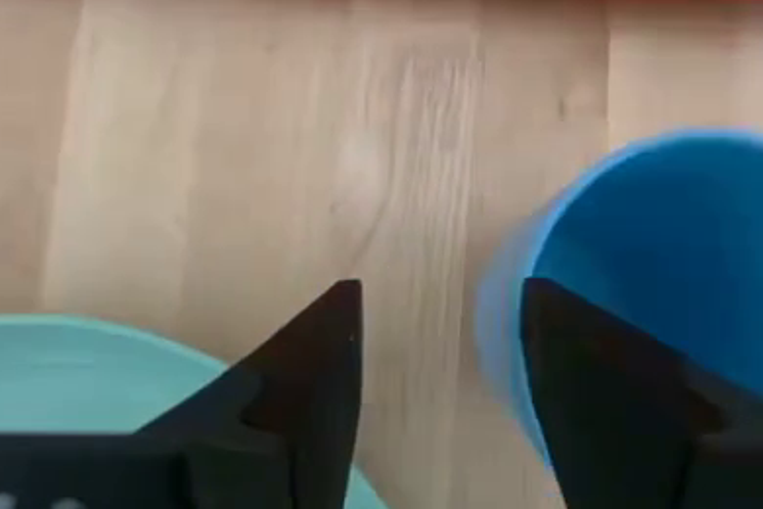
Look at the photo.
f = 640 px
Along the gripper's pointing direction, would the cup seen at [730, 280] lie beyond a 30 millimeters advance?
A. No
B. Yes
B. Yes
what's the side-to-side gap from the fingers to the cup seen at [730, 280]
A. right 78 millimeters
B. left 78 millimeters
A. right 78 millimeters
